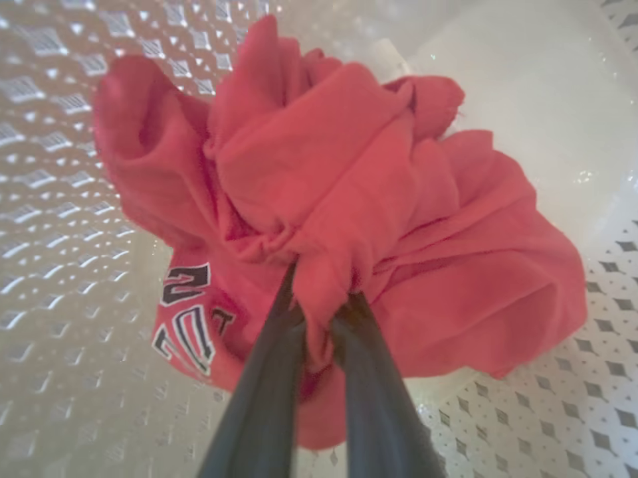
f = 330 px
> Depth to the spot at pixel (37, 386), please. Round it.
Approx. 12 cm
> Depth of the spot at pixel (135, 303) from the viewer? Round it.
Approx. 17 cm
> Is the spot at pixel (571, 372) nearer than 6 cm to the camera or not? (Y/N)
N
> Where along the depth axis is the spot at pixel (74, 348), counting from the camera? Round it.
Approx. 14 cm
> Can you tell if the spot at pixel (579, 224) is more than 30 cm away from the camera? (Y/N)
N
